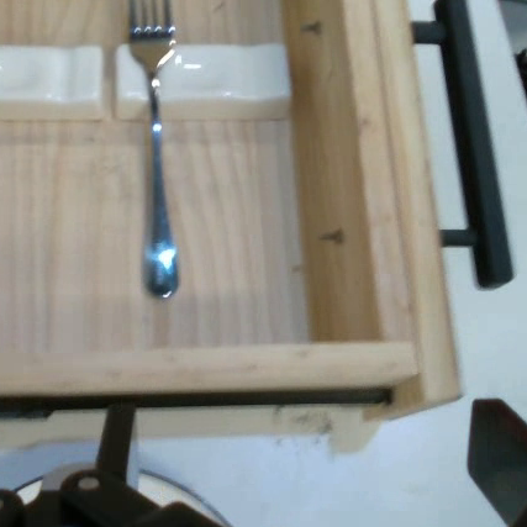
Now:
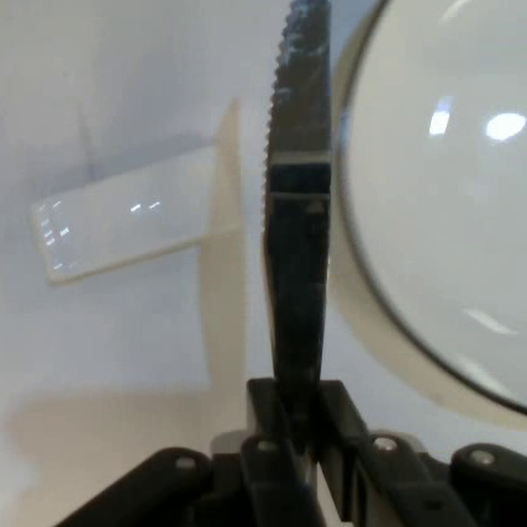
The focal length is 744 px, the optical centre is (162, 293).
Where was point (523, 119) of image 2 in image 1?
out of view
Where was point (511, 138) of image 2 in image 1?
out of view
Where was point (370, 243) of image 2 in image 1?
out of view
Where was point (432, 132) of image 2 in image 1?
out of view
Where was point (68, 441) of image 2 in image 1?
out of view
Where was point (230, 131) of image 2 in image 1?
out of view
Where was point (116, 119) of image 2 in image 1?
out of view
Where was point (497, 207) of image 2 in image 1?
out of view
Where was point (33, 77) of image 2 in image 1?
out of view
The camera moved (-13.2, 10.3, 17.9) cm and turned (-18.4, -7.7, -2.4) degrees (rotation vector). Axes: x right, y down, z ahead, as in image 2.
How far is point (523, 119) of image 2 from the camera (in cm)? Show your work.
Same point in image 1: out of view, so can't triangulate
Estimated depth ≈ 25.4 cm
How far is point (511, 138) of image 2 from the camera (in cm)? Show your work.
Same point in image 1: out of view, so can't triangulate
Estimated depth ≈ 25.4 cm
